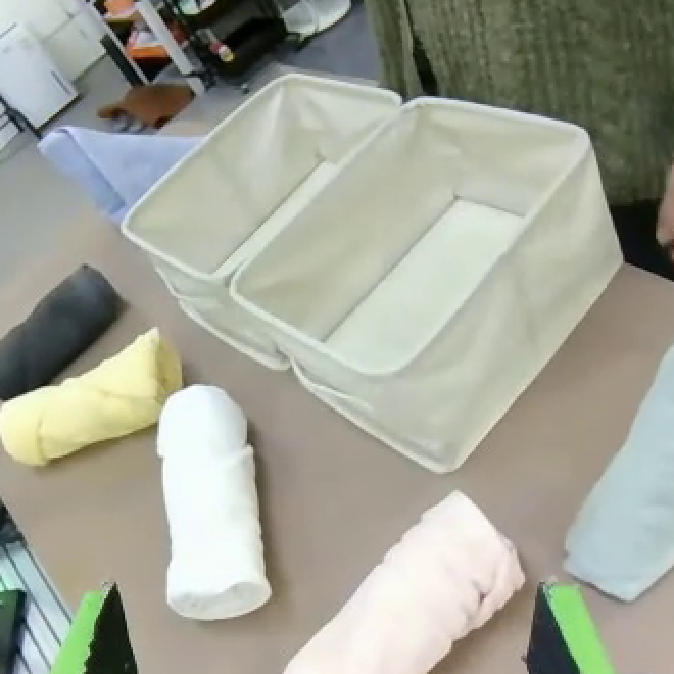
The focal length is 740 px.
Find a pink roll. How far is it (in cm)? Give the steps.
Location: (401, 628)
Opposite edges: (349, 601), (427, 673)
Size in pixels = sqrt((427 - 349)**2 + (673 - 601)**2) = 106 px
Physical size ~ 7.3 cm
Distance = focal length * physical size / size in pixels = 740 * 7.3 / 106 = 51.0 cm
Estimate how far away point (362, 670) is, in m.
0.466
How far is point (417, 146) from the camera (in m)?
0.711
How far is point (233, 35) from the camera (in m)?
3.121
